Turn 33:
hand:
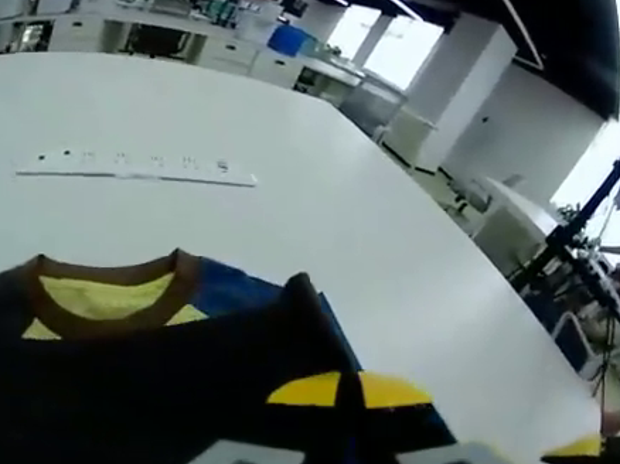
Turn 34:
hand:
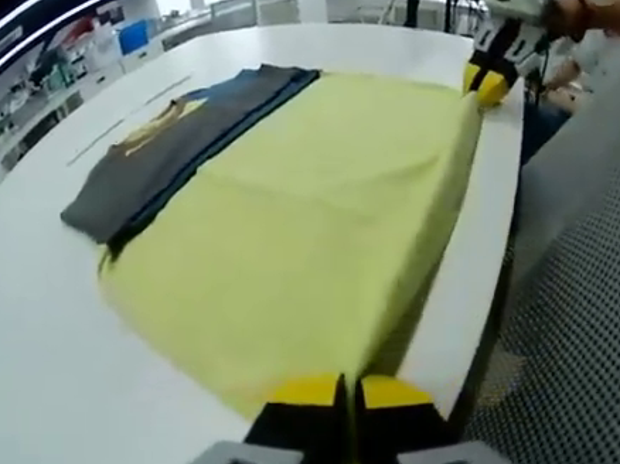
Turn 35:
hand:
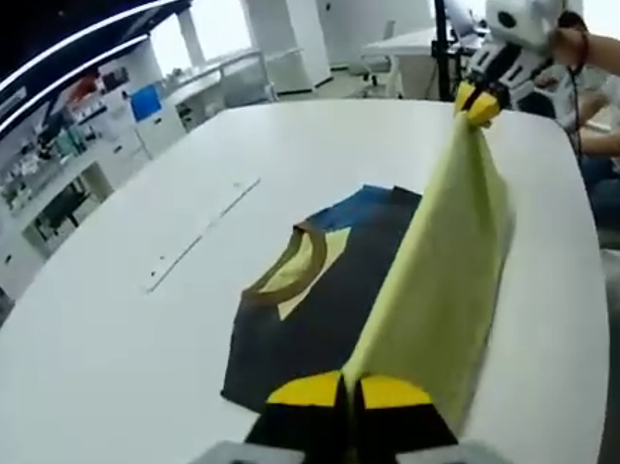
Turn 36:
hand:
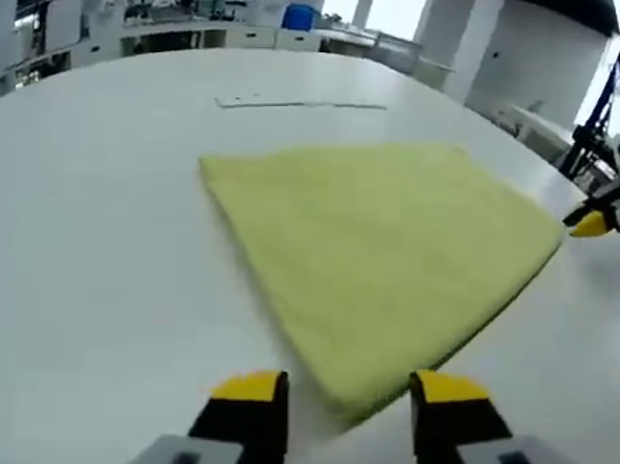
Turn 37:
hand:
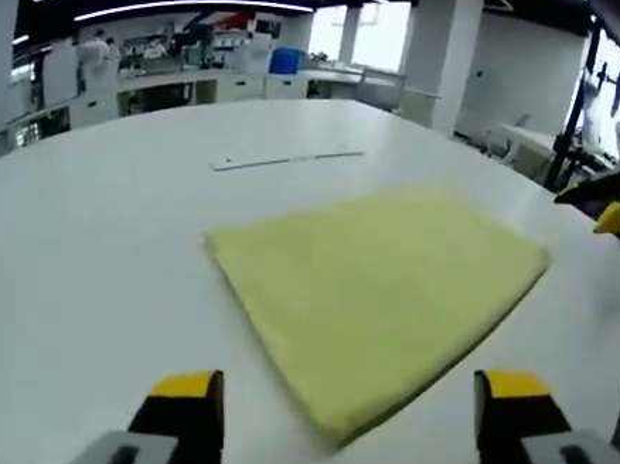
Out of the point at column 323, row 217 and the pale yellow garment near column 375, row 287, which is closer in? the pale yellow garment near column 375, row 287
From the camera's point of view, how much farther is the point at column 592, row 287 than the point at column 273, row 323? roughly 60 mm
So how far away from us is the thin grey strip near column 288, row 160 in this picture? roughly 504 mm
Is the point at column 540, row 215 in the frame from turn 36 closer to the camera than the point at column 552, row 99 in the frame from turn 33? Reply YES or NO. YES
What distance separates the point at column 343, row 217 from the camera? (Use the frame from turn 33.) roughly 392 mm
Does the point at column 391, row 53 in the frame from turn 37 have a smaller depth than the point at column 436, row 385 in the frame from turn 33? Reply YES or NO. NO
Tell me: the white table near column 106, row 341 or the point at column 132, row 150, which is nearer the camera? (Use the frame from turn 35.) the white table near column 106, row 341
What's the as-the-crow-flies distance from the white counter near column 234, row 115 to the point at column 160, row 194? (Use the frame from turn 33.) roughly 302 mm
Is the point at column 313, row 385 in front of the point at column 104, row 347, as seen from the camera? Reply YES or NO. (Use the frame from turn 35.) YES
